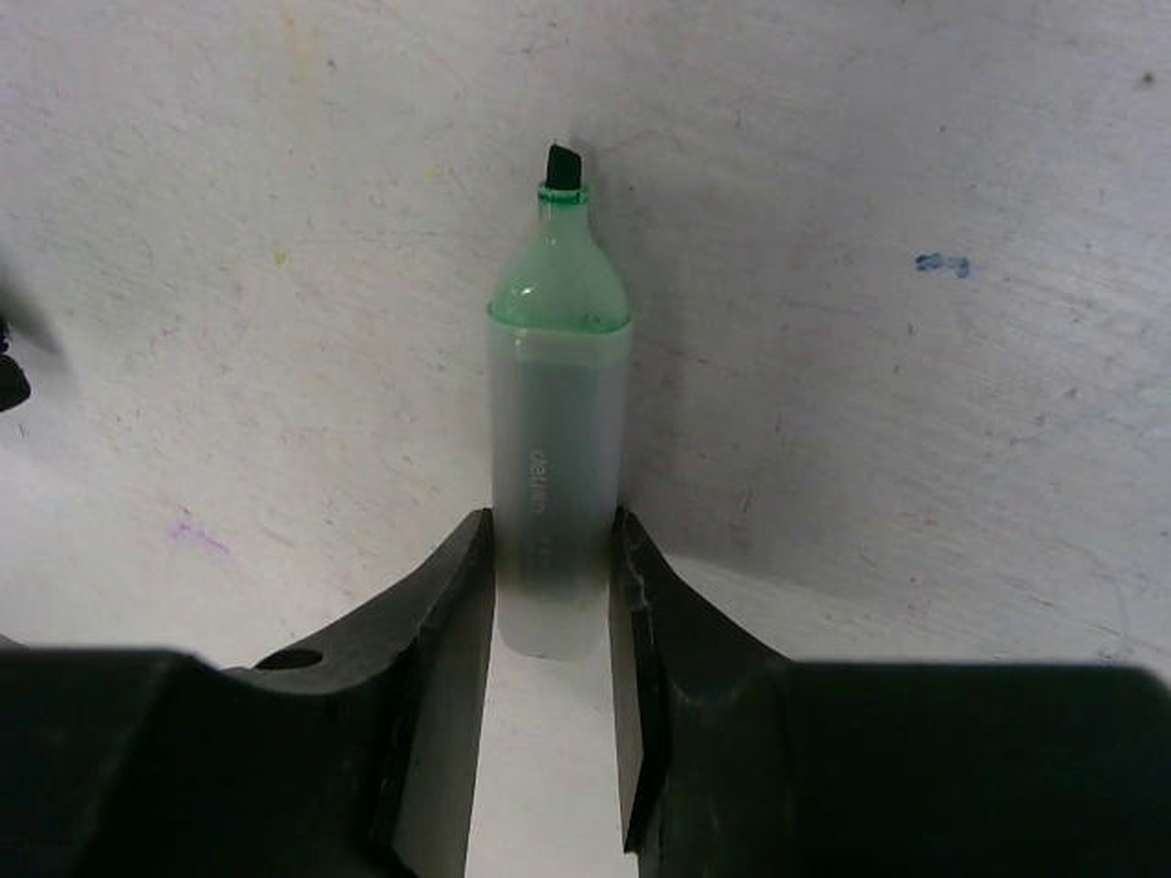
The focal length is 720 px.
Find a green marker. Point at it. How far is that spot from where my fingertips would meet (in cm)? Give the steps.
Where the fingertips would meet: pixel (555, 529), depth ~ 14.9 cm
Green marker: pixel (558, 311), depth ~ 10.8 cm
Ahead = object depth - fingertip depth = 10.8 - 14.9 = -4.1 cm
Right of the fingertips ~ 0.2 cm
Down from the fingertips ~ -3.7 cm
Straight-line distance = sqrt(ahead**2 + right**2 + down**2) = sqrt((-4.1)**2 + 0.2**2 + (-3.7)**2) = 5.5 cm
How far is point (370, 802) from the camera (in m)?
0.062
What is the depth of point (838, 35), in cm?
8.5
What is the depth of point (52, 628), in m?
0.346
